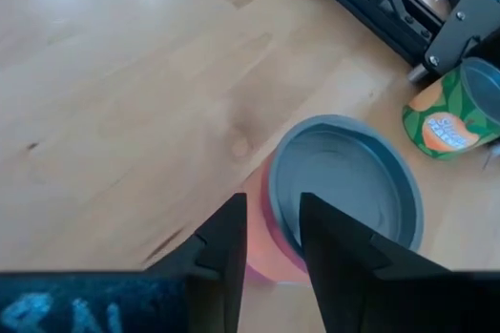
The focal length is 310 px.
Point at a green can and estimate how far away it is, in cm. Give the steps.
Position in the image: (468, 109)
Edge pixels: (446, 73), (477, 145)
Size in the image = sqrt((477 - 446)**2 + (145 - 73)**2) = 78 px
True size ~ 6.1 cm
Depth = focal length * true size / size in the image = 310 * 6.1 / 78 = 24.2 cm
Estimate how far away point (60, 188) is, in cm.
16.3
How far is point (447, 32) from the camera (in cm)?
30.9
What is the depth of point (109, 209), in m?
0.166
